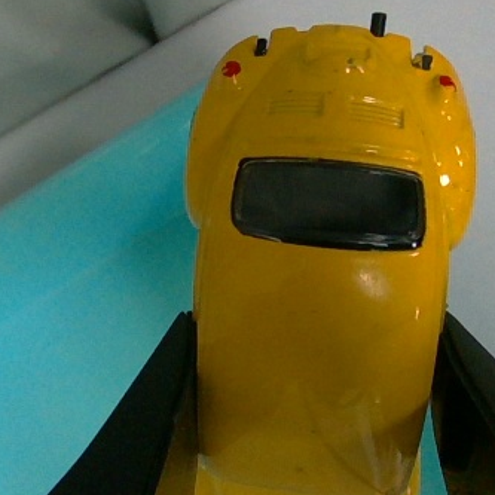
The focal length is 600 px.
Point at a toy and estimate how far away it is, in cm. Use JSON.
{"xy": [330, 159], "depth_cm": 8.1}
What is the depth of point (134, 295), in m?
0.328
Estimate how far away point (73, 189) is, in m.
0.250
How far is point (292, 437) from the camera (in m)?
0.083
